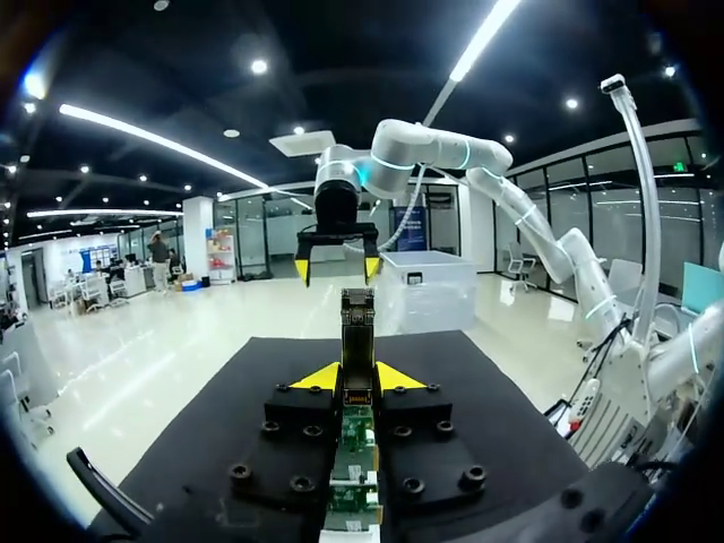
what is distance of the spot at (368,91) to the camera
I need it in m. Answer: 2.112 m
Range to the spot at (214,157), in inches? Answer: 126.8 in
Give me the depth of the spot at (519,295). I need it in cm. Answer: 368.8 cm
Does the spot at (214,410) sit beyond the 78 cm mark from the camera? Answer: No
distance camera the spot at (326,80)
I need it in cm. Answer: 186.5 cm
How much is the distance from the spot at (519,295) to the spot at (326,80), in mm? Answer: 4442 mm
